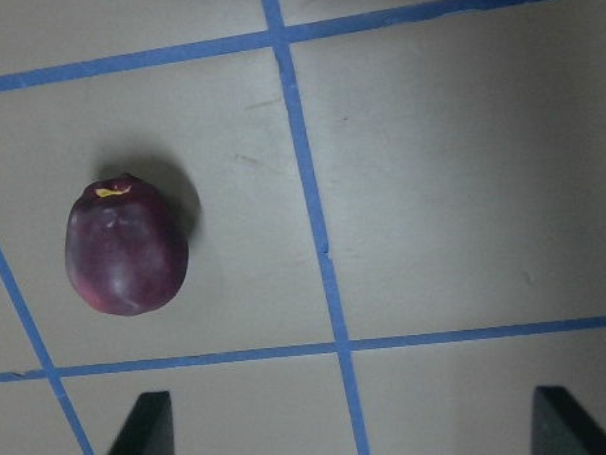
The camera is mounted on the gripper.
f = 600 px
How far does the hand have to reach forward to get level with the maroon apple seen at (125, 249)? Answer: Approx. 21 cm
